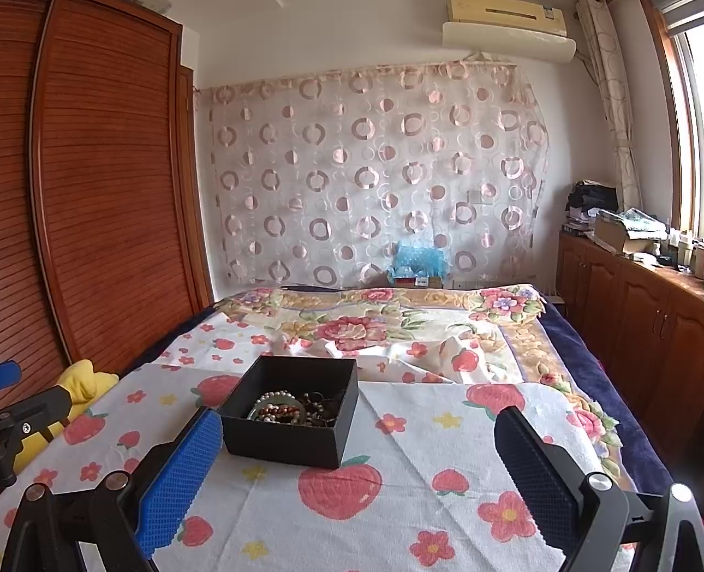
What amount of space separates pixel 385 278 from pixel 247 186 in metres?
1.144

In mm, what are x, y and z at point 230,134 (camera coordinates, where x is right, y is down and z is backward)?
(-848, -1080, -2092)

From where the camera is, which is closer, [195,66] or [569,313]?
[569,313]

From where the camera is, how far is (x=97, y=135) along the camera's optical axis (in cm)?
78.7

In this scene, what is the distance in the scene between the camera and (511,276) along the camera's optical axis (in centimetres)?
208.2

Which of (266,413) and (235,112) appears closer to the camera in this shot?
(266,413)

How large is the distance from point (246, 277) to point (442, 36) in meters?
2.131

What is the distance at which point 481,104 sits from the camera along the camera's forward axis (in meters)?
1.801

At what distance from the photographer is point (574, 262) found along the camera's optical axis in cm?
176.6

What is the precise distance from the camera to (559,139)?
1.777m

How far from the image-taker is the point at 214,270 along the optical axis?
240.7 centimetres

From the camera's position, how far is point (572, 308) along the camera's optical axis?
1780mm

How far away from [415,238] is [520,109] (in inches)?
45.12

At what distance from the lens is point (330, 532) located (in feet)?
0.734

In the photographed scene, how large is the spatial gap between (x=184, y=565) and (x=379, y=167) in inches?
84.10

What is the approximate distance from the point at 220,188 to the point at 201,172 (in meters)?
0.206

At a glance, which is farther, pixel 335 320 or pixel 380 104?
pixel 380 104

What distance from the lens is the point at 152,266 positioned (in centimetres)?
113.7

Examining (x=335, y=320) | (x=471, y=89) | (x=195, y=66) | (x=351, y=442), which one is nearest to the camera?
(x=351, y=442)

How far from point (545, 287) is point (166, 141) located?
7.824ft

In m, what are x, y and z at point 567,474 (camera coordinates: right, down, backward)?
(0.053, 0.045, -0.061)

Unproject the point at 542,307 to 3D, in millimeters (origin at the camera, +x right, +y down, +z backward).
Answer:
(779, 72, -1223)

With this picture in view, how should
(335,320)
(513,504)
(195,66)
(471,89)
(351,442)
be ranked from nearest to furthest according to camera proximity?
(513,504) → (351,442) → (335,320) → (471,89) → (195,66)
